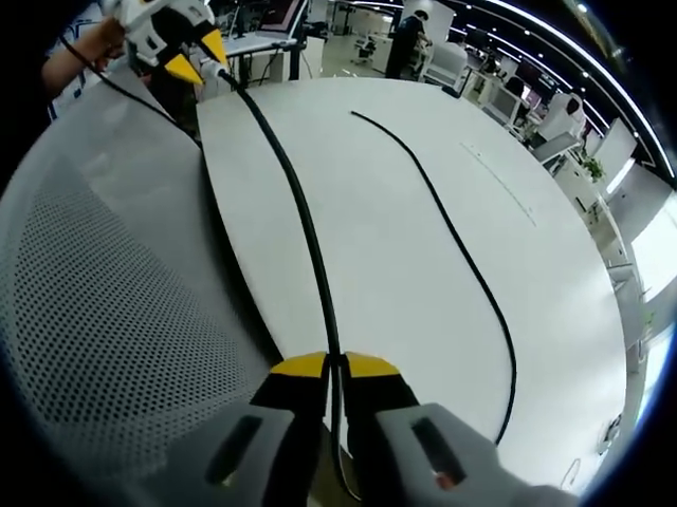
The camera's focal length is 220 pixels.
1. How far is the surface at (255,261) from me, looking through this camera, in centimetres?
23.3 centimetres.
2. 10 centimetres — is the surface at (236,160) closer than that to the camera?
No.
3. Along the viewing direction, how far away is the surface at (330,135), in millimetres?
370 millimetres.
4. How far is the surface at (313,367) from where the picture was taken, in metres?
0.091 metres.
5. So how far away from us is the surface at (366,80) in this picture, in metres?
0.601 metres.
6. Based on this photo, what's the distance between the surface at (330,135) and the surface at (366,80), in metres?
0.472 metres.
